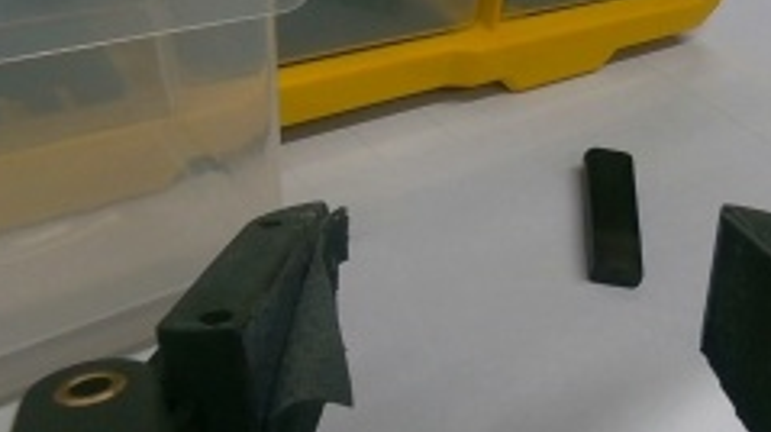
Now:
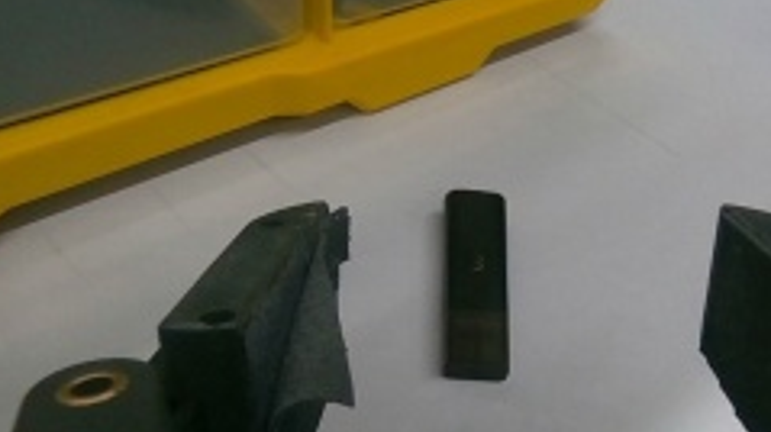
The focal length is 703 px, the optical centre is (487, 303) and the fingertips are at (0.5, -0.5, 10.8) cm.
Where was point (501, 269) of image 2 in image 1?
[633, 208]
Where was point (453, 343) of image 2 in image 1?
[596, 255]
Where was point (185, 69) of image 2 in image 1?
[385, 40]
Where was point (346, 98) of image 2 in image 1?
[501, 77]
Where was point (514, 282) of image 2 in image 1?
[641, 222]
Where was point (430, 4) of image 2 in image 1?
[570, 8]
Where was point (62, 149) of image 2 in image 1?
[299, 91]
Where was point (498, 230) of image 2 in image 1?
[628, 180]
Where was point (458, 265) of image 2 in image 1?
[598, 202]
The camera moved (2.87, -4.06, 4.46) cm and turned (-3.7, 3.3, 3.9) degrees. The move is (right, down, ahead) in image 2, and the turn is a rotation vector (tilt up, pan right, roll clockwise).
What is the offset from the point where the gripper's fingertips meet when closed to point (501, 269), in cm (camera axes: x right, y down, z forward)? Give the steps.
In image 1: (633, 208)
Lens distortion: small
With the camera's turn undone = (633, 208) rotated by (3.7, -3.3, -3.9) degrees = (584, 154)
Disparity in y = 154 - 269 = -115 px
Pixels from centre = 154 - 303 = -149 px
Depth = (focal length · move down - pixels from centre · move ahead) / disparity = (703 · (-4.06) - (-149) · 4.46) / (-115) = (-2854.18 - (-664.54)) / (-115) = -2189.64 / (-115) = 19.0 cm
Right of the camera = (x - centre x) · depth / focal length = (501 - 487) · 19.0 / 703 = 0.4 cm
Down from the camera = (y - centre y) · depth / focal length = (269 - 303) · 19.0 / 703 = -0.9 cm
From the fingertips = (right, down, depth) - fingertips = (0.4, -0.9, 19.0) - (0.5, -0.5, 10.8) = (-0.1, -0.4, 8.2) cm
Between the fingers? no
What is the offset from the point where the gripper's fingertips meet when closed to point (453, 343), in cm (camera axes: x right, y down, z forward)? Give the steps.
In image 1: (596, 255)
Lens distortion: small
With the camera's turn undone = (596, 255) rotated by (3.7, -3.3, -3.9) degrees = (550, 204)
Disparity in y = 204 - 343 = -139 px
Pixels from centre = 204 - 303 = -99 px
Depth = (focal length · move down - pixels from centre · move ahead) / disparity = (703 · (-4.06) - (-99) · 4.46) / (-139) = (-2854.18 - (-441.54)) / (-139) = -2412.64 / (-139) = 17.4 cm
Right of the camera = (x - centre x) · depth / focal length = (453 - 487) · 17.4 / 703 = -0.8 cm
Down from the camera = (y - centre y) · depth / focal length = (343 - 303) · 17.4 / 703 = 1.0 cm
From the fingertips = (right, down, depth) - fingertips = (-0.8, 1.0, 17.4) - (0.5, -0.5, 10.8) = (-1.3, 1.5, 6.6) cm
Between the fingers? no
